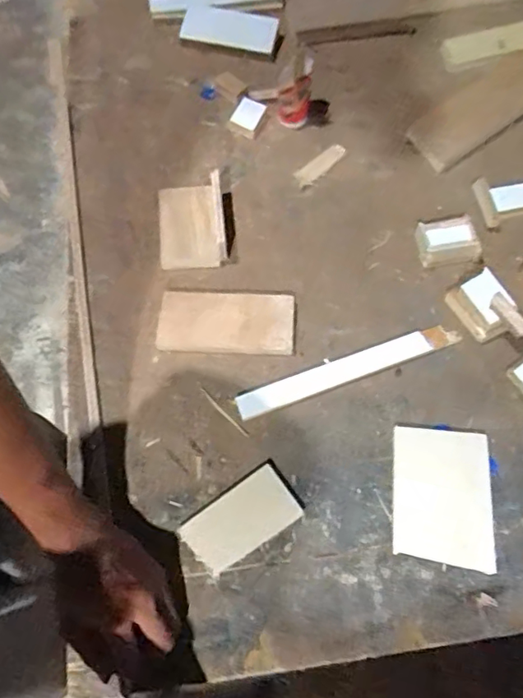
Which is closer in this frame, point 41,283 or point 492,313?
point 492,313

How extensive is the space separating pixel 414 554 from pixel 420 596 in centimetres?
3.9

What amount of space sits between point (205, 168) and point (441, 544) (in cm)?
55.1

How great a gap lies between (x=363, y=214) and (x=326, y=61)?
11.50 inches

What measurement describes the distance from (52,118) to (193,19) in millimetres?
1153

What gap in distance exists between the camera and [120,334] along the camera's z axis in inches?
25.43

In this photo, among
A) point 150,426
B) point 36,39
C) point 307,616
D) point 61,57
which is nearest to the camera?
point 307,616

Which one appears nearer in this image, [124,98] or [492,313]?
[492,313]

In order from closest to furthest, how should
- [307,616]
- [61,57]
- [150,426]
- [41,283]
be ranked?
[307,616] < [150,426] < [61,57] < [41,283]

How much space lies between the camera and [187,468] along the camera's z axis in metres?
0.577

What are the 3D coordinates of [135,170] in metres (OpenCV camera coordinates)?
(-0.170, -0.241, 0.757)

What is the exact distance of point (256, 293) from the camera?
25.89 inches

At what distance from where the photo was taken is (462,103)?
75.4 centimetres

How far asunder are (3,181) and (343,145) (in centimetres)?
133.9

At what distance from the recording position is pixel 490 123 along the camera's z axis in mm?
737

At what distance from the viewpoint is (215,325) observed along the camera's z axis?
0.639 meters

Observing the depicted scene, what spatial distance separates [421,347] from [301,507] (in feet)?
0.752

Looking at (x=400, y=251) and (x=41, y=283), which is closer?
(x=400, y=251)

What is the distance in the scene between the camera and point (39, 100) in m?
1.843

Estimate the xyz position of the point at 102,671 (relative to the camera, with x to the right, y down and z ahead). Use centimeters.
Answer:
(-14.1, 28.5, 48.0)

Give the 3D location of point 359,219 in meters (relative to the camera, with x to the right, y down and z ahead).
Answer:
(0.123, -0.161, 0.688)

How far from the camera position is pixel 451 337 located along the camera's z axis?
63.0 cm

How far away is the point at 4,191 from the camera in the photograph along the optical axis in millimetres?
1703
